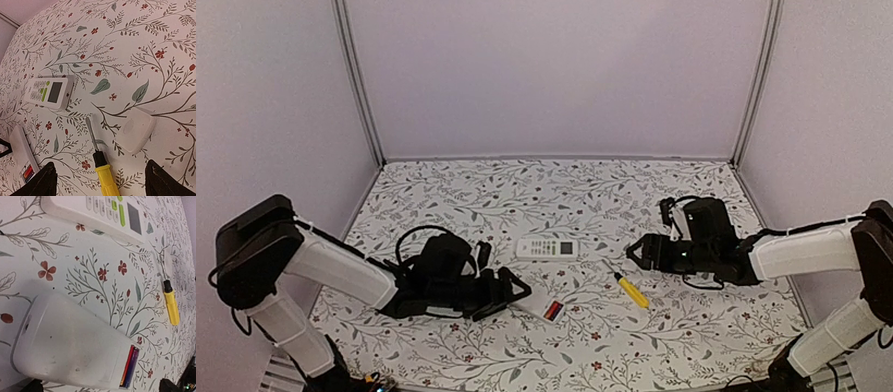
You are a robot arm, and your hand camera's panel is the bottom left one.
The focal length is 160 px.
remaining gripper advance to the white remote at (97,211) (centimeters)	7.8
